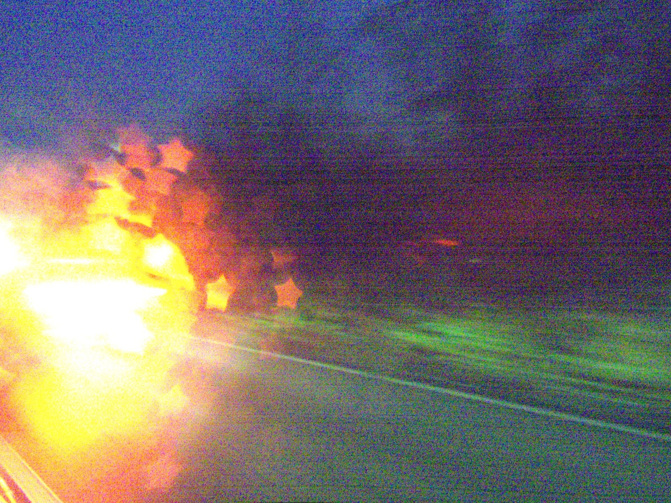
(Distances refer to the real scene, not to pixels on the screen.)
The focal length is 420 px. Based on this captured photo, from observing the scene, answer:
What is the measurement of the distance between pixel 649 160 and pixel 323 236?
9.17 meters

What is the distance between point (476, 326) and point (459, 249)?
2938 mm

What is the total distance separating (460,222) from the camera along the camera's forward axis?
10.7 m

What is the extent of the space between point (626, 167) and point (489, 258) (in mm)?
3187

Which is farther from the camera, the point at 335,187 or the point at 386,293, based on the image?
the point at 335,187

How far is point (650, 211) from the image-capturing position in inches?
379

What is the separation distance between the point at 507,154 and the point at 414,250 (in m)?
3.25

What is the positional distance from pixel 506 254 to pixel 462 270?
1.04 m

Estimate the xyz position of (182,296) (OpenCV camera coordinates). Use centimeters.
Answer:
(-217, 62, 579)

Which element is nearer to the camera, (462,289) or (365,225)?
(462,289)

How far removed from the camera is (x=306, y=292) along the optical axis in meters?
11.4

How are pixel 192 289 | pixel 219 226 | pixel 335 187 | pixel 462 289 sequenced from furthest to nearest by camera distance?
1. pixel 219 226
2. pixel 335 187
3. pixel 462 289
4. pixel 192 289

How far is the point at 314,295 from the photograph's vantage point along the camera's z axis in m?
11.2

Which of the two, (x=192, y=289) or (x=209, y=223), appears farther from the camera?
(x=209, y=223)

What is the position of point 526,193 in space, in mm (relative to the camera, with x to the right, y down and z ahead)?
(4402, -1310, 10062)

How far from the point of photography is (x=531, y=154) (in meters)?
9.63

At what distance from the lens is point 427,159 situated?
1051 centimetres

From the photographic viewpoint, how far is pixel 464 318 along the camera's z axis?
8623 millimetres

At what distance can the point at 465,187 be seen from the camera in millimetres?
10806

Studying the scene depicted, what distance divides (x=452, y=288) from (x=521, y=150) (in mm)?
3865

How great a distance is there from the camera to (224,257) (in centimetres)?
1501

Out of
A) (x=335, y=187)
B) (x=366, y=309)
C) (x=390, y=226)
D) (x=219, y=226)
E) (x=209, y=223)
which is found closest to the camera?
(x=366, y=309)

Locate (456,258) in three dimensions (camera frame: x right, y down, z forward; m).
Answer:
(2.71, 0.16, 9.70)
